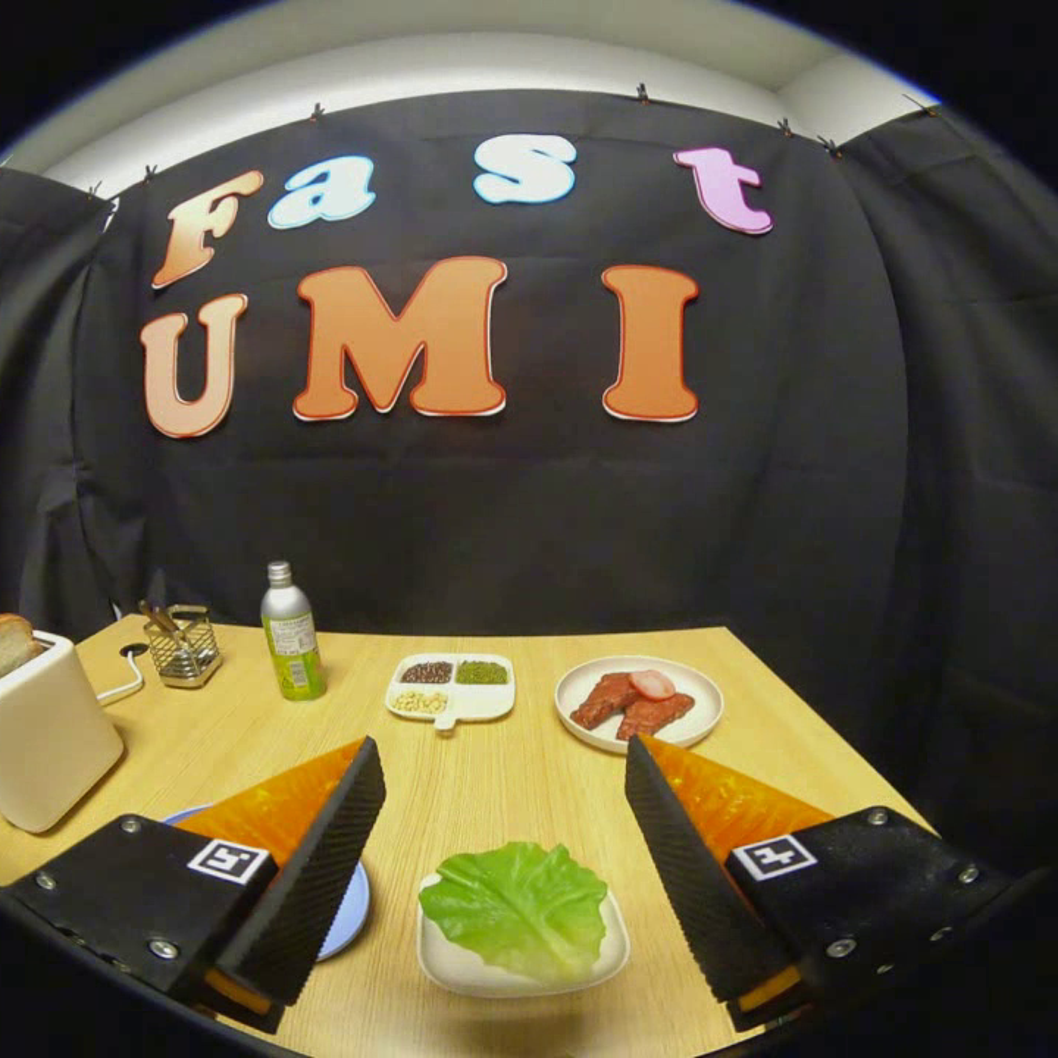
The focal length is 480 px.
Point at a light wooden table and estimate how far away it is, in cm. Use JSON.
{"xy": [495, 772], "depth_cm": 42.4}
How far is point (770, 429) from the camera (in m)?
0.69
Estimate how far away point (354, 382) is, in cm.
72.2
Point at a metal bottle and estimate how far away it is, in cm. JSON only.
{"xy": [293, 632], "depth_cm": 51.5}
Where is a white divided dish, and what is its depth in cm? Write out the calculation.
Pixel: (453, 689)
Edges: (387, 691), (515, 691)
Apparent size = 515 - 387 = 128 px
Real size ≈ 15.7 cm
Distance = focal length · real size / apparent size = 480 · 15.7 / 128 = 58.9 cm
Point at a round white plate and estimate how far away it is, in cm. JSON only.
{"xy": [639, 701], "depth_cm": 50.9}
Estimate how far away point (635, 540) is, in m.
0.77
